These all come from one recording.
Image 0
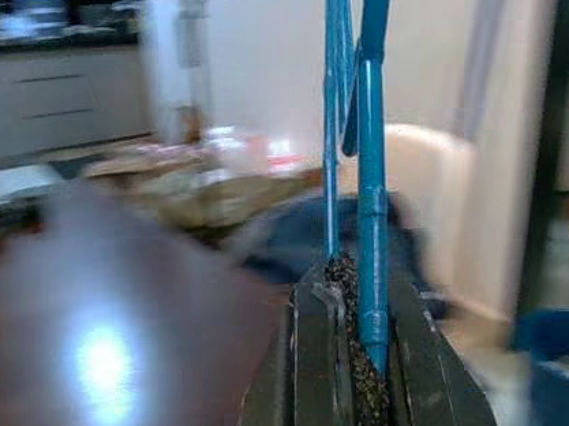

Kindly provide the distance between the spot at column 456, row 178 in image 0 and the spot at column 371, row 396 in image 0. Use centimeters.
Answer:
85.6 cm
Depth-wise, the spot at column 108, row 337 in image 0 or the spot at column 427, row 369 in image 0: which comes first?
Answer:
It looks like the spot at column 427, row 369 in image 0 is nearer.
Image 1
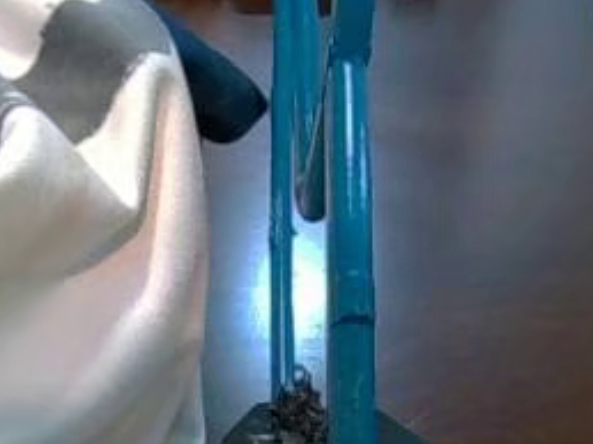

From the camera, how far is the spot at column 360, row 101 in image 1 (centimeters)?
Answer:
9.6 cm.
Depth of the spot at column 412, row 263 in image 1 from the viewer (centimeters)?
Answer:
The depth is 34.3 cm.
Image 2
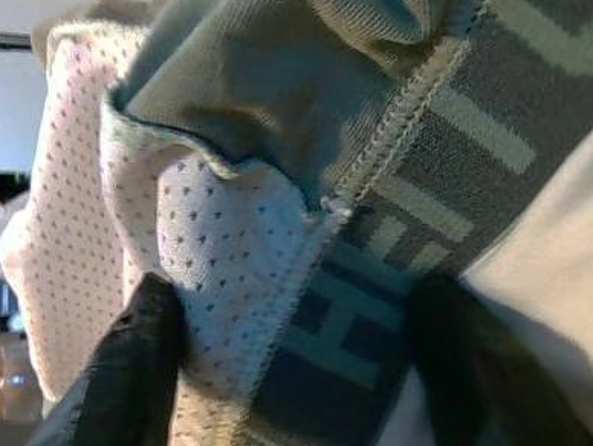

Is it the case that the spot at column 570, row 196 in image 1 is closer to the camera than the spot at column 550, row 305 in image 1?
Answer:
No
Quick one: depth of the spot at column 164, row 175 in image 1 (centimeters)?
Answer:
The depth is 15.9 cm.
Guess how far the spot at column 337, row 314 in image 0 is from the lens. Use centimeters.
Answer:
Maybe 8.7 cm.
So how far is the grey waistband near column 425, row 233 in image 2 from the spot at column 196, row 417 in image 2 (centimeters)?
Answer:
I'd say 4.9 cm.
